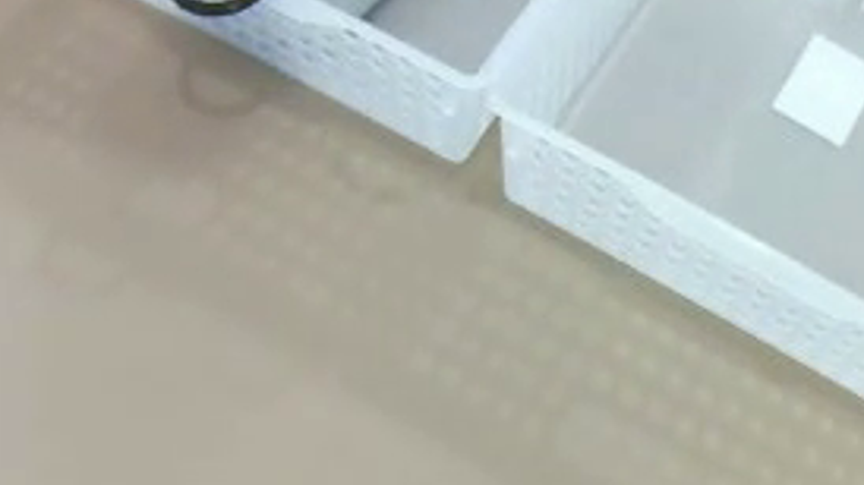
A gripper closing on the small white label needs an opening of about 4 cm.
